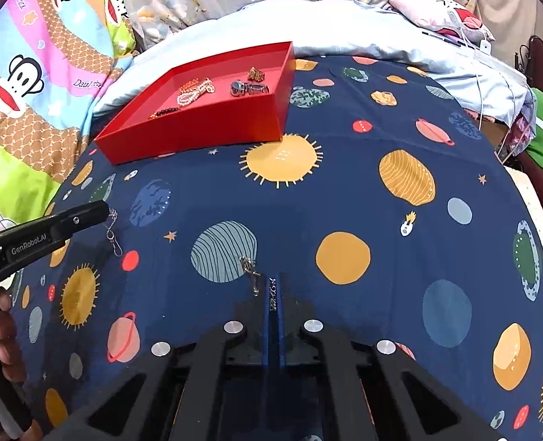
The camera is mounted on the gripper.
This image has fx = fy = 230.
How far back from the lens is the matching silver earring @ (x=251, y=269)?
14.5 centimetres
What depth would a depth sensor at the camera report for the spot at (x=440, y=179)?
15.7 centimetres
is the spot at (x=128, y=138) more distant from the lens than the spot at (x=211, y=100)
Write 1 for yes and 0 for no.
0
